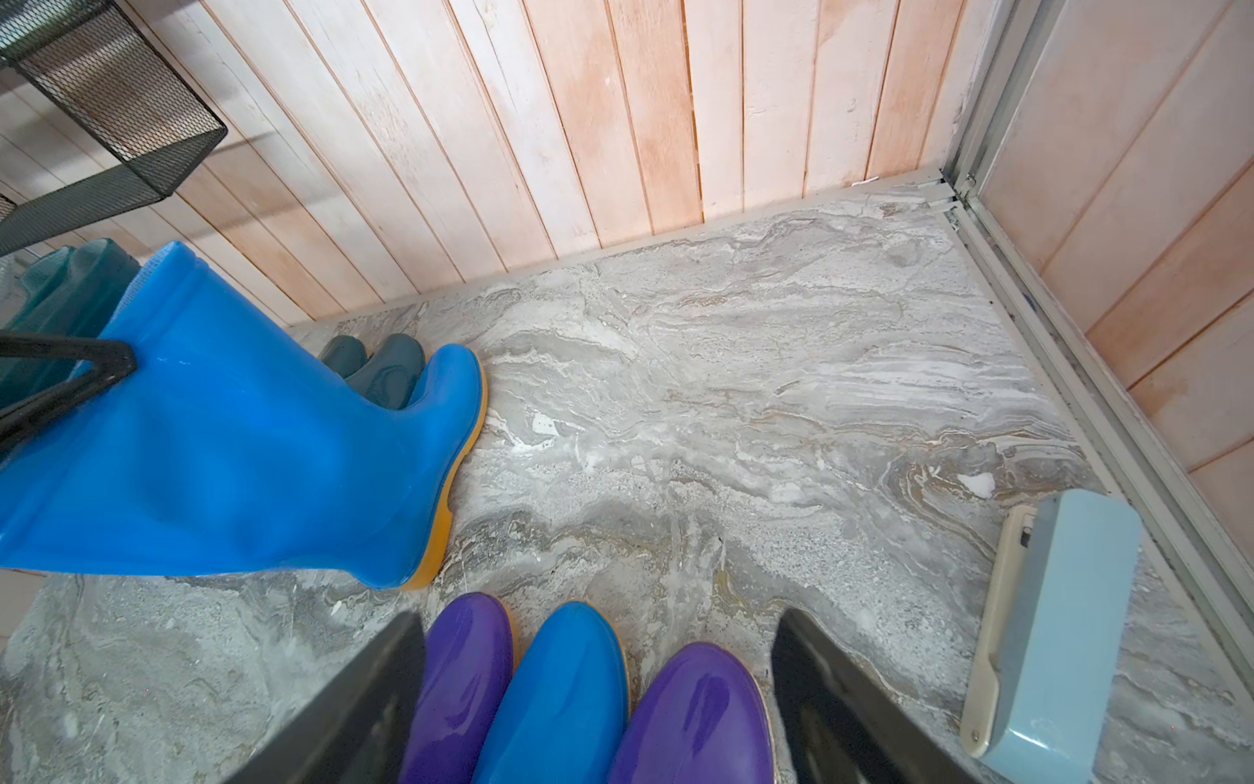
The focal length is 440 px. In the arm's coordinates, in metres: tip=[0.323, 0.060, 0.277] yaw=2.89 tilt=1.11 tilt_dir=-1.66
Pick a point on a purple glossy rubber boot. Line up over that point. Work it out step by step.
Purple glossy rubber boot: pixel (699, 730)
Where the gripper would land: (714, 692)
Offset right in the image ≈ -0.012 m
Offset up in the image ≈ -0.018 m
Image right, in the arm's axes = (cos(yaw), sin(yaw)) = (cos(2.89), sin(2.89)) = (-0.969, 0.249)
Image up, in the arm's axes = (-sin(yaw), cos(yaw)) = (-0.249, -0.969)
Move = offset right · image right + offset up · image up = -0.012 · (-0.969, 0.249) + (-0.018) · (-0.249, -0.969) = (0.016, 0.014) m
Target = tip + move = (0.323, 0.060) + (0.016, 0.014) = (0.339, 0.074) m
Distance to move = √(0.016² + 0.014²) = 0.021 m
Already lined up (within 0.02 m)? 0.021 ≥ 0.02, so no
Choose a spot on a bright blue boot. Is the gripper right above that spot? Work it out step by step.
Bright blue boot: pixel (228, 464)
Where the gripper would land: (714, 692)
Offset right in the image ≈ -0.231 m
Offset up in the image ≈ 0.092 m
Image right, in the arm's axes = (cos(yaw), sin(yaw)) = (cos(2.89), sin(2.89)) = (-0.969, 0.249)
Image up, in the arm's axes = (-sin(yaw), cos(yaw)) = (-0.249, -0.969)
Move = offset right · image right + offset up · image up = -0.231 · (-0.969, 0.249) + 0.092 · (-0.249, -0.969) = (0.201, -0.147) m
Target = tip + move = (0.323, 0.060) + (0.201, -0.147) = (0.524, -0.087) m
Distance to move = √(0.201² + (-0.147)²) = 0.249 m
Lined up (within 0.02 m)? 0.249 ≥ 0.02, so no
